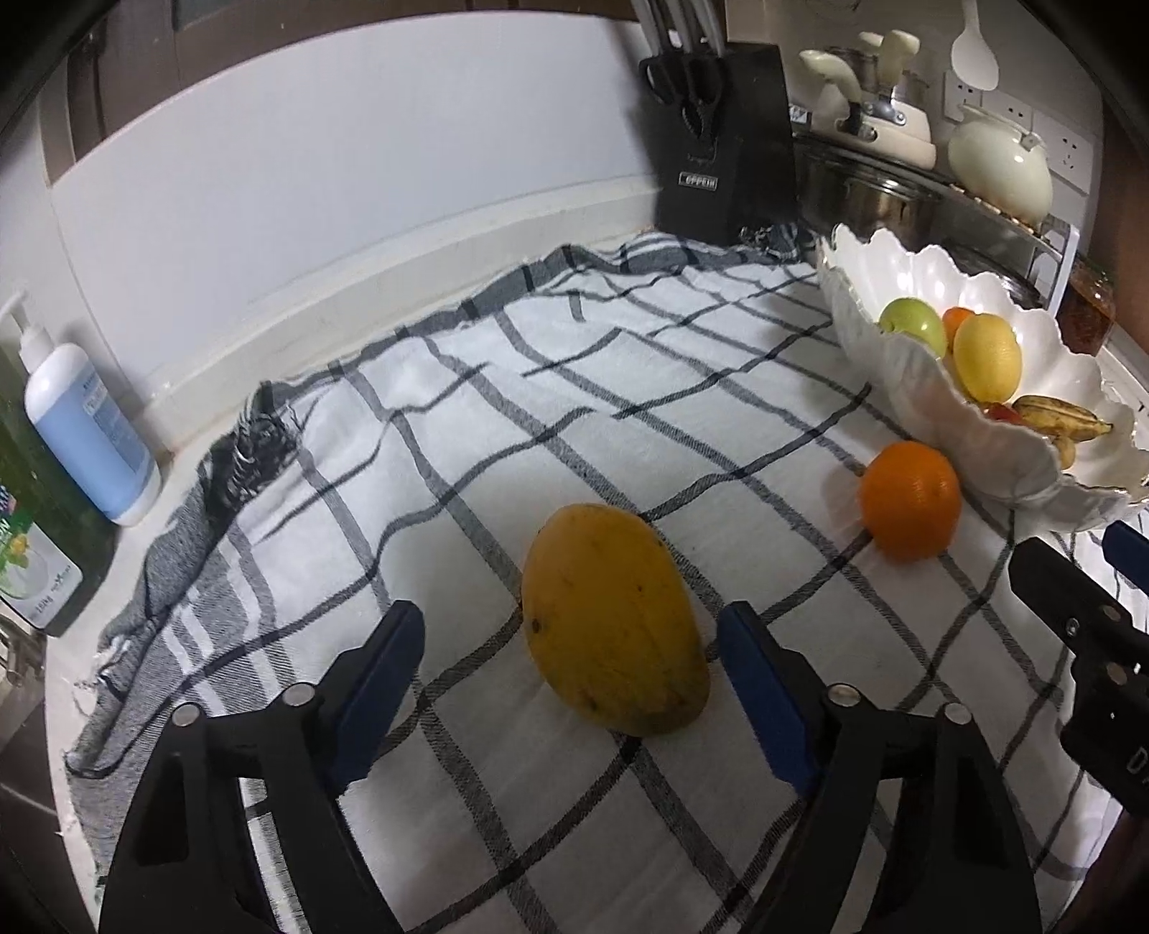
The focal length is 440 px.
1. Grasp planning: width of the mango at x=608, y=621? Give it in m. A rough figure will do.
0.05 m.
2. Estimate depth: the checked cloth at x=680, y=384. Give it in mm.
224 mm.
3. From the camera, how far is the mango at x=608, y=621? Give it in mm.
112 mm.
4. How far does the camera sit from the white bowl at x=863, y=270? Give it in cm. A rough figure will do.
24 cm.
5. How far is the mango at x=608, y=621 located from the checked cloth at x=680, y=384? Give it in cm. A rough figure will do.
15 cm.
